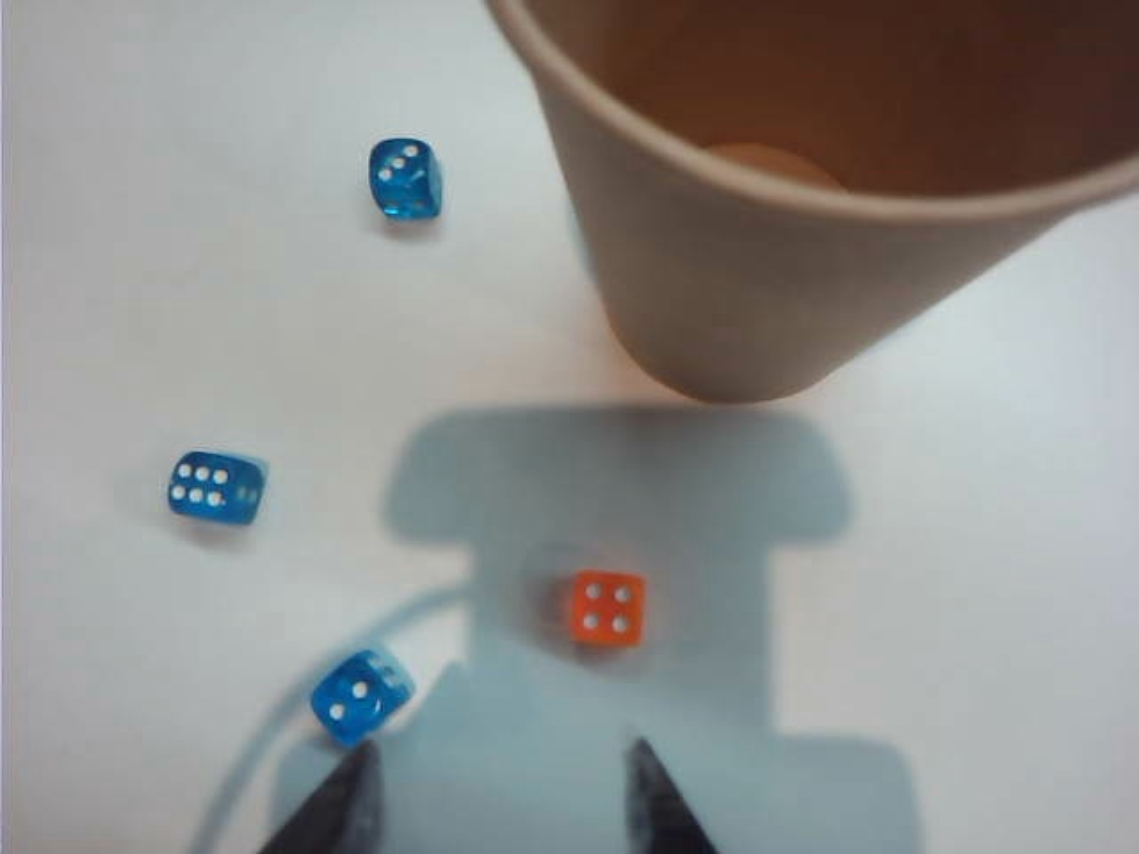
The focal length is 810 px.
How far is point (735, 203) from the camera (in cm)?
6.5
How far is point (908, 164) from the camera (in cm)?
13.6
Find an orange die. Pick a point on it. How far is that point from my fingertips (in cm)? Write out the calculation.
Where the fingertips would meet: pixel (504, 739), depth ≈ 9.6 cm
Orange die: pixel (607, 600), depth ≈ 13.4 cm
Forward = object depth − fingertip depth = 13.4 − 9.6 = 3.8 cm
Right of the fingertips ≈ 1.4 cm
Down from the fingertips ≈ -0.8 cm
Total distance = √(forward² + right² + down²) = √(3.8² + 1.4² + (-0.8)²) = 4.1 cm
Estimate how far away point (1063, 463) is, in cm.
14.7
